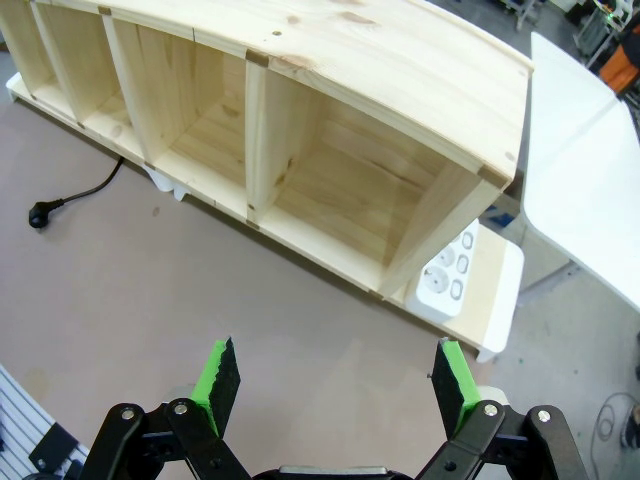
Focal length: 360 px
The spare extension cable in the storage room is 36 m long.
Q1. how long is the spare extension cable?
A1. 36 m

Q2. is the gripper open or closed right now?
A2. Open, jaws wide apart

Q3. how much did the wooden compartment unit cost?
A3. Can't tell its price from a photo.

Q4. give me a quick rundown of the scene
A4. A light wooden unit with open, empty compartments sits on a brownish tabletop, with a white power strip at its right end and a black plug on a cord to the left. Two black gripper fingers with green edges reach in from the bottom. There's a white table on the right and a grey floor beyond.

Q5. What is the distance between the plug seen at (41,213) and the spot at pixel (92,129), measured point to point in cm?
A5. Roughly 16.3 cm in a straight line.

